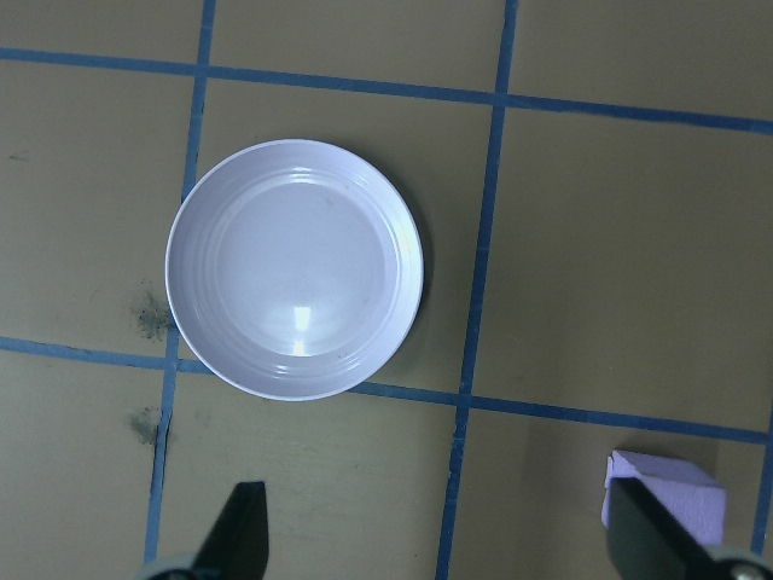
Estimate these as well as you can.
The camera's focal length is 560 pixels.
**Question:** With the gripper opened to 10 cm, will the lavender plate fit between the fingers?
**Answer:** no

